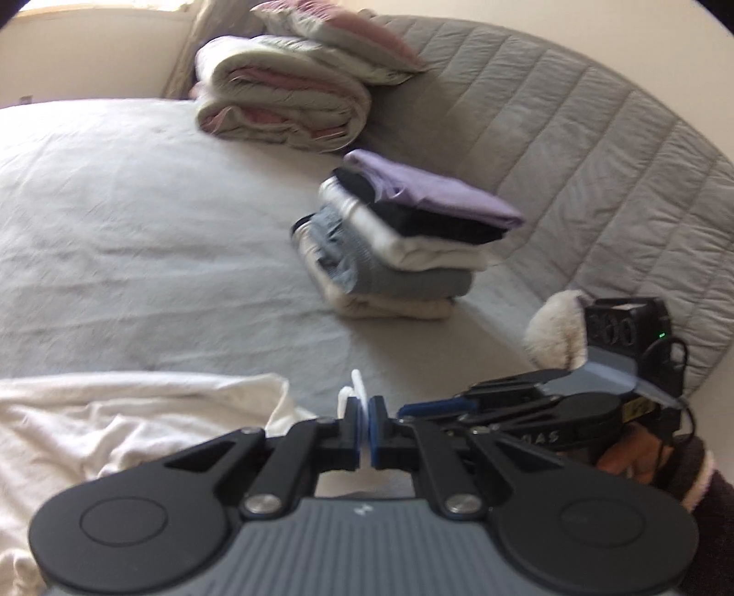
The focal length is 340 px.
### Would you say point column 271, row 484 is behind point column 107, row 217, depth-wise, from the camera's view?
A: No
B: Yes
A

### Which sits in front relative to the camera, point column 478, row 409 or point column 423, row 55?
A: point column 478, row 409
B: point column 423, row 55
A

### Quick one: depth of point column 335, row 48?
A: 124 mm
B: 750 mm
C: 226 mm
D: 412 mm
B

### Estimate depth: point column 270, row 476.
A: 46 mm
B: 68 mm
B

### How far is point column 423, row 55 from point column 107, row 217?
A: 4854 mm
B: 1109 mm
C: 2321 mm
B

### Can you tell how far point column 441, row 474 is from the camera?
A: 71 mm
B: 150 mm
A

